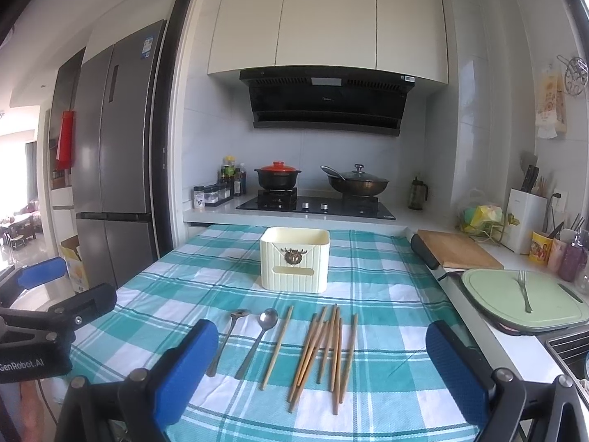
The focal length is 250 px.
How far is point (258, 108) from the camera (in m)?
1.303
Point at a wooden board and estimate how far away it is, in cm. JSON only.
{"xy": [456, 251], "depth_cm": 71.4}
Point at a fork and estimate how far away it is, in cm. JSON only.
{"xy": [522, 274], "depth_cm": 53.4}
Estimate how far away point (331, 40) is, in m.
0.949
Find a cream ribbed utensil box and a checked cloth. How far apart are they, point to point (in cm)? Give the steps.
Cream ribbed utensil box: at (294, 255), depth ≈ 57.5 cm
Checked cloth: at (399, 429), depth ≈ 26.3 cm
Gap in the image plane ≈ 28.1 cm
Depth gap = 57.5 − 26.3 = 31.2 cm
Distance = √(gap in the image plane² + depth gap²) = √(28.1² + 31.2²) = 42.0 cm
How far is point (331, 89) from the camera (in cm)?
120.0
